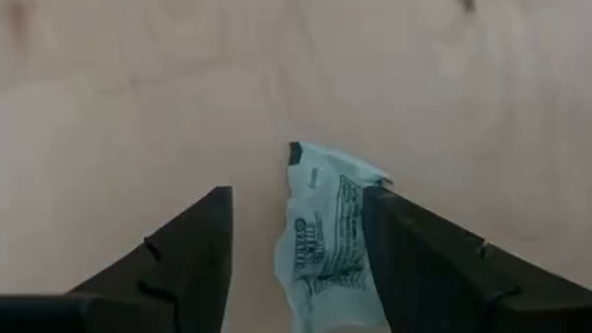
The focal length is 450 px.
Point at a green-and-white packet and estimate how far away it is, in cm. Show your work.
Location: (327, 243)
Edges: (328, 331), (334, 151)
Size in the image = √((334 - 328)² + (331 - 151)²) = 180 px
Actual size ≈ 4.6 cm
Distance from the camera = focal length × actual size / size in the image = 450 × 4.6 / 180 = 11.5 cm
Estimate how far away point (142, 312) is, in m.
0.05
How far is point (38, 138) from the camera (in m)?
0.14
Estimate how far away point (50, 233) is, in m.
0.13
